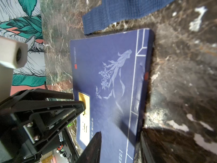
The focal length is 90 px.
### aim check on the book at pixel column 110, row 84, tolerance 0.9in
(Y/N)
N.

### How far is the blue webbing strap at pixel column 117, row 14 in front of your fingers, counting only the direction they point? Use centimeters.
About 4.8cm.

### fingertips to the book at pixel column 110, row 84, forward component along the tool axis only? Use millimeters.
About 31mm.

